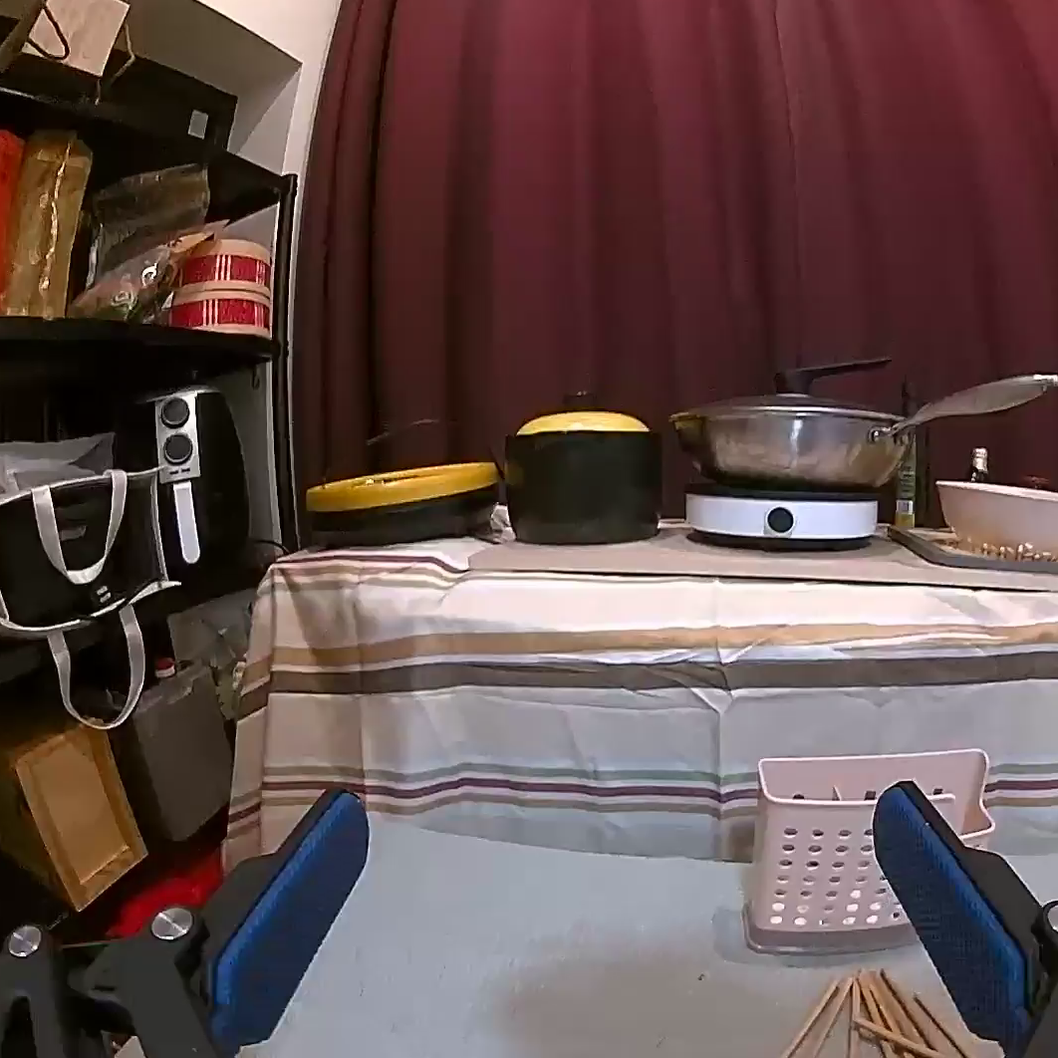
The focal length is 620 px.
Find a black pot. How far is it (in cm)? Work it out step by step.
Location: (579, 472)
Opposite edges: (505, 477), (661, 477)
Size in pixels = 661 - 505 = 156 px
True size ≈ 21.0 cm
Distance from the camera = focal length × true size / size in pixels = 620 × 21.0 / 156 = 83.5 cm
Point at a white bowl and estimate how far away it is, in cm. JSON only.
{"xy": [982, 513], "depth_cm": 62.2}
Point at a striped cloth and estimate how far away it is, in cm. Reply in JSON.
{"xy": [568, 711], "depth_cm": 64.9}
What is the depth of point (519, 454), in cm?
78.4
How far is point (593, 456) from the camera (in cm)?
75.5
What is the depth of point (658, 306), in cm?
102.1
